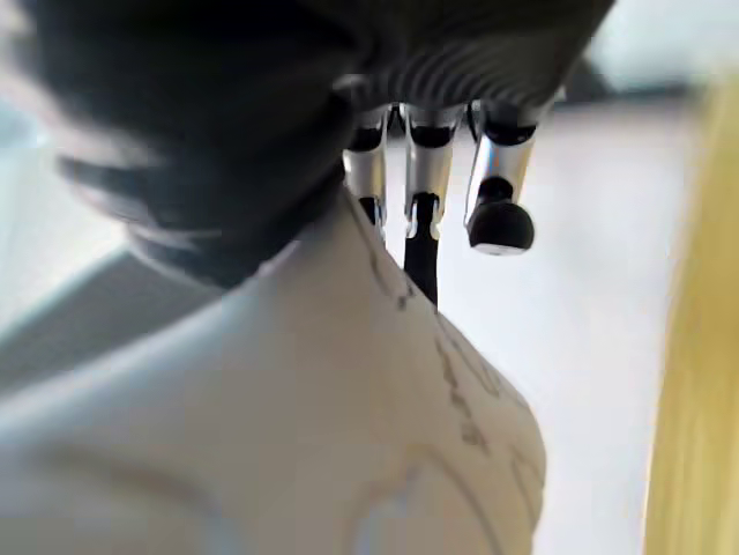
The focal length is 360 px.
Judging from the image, how far is the surface at 449,231 from the surface at 576,497?
A. 238mm
B. 132mm
C. 767mm
D. 427mm
A
depth check: the surface at 385,496 beyond the surface at 449,231?
A. Yes
B. No
B
What's the camera's distance to the surface at 441,369?
A. 113mm
B. 56mm
C. 80mm
C
